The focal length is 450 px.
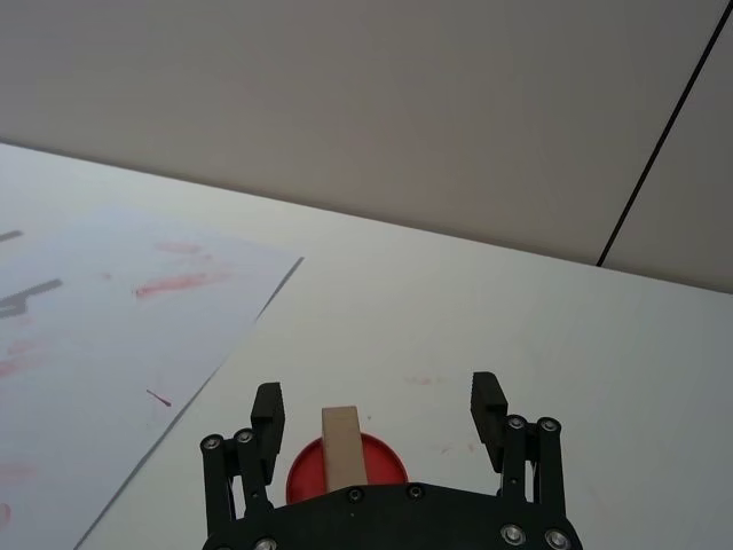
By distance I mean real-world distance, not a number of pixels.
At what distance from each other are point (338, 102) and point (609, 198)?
0.28 m

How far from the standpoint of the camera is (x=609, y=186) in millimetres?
422

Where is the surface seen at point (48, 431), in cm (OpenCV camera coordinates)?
(-19.3, 9.4, 26.8)

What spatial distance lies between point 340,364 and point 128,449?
0.14 meters

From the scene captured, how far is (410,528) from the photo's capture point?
10.1 cm

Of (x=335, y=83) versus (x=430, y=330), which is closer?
(x=430, y=330)

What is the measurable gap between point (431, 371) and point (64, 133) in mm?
496

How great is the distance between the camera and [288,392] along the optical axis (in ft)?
0.99

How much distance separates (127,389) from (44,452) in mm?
54

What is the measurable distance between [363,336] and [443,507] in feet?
0.79

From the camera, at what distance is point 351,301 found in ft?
1.22

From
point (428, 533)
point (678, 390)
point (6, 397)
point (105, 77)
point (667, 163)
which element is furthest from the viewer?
point (105, 77)

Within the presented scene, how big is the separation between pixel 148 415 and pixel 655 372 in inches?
14.53

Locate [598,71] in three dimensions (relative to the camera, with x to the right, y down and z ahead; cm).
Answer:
(19.3, -17.1, 37.6)

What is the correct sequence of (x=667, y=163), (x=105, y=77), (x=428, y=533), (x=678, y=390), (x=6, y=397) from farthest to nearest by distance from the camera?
(x=105, y=77) → (x=667, y=163) → (x=678, y=390) → (x=6, y=397) → (x=428, y=533)

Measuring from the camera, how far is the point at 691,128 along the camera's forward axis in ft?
1.26

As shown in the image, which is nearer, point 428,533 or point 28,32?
point 428,533

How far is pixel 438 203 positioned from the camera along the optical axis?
467mm

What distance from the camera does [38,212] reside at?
0.41 m

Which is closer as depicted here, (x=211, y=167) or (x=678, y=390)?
(x=678, y=390)

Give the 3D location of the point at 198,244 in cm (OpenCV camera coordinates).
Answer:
(-15.2, -2.7, 40.1)

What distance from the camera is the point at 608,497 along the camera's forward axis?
0.900 feet

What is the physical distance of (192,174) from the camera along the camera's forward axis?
507 mm
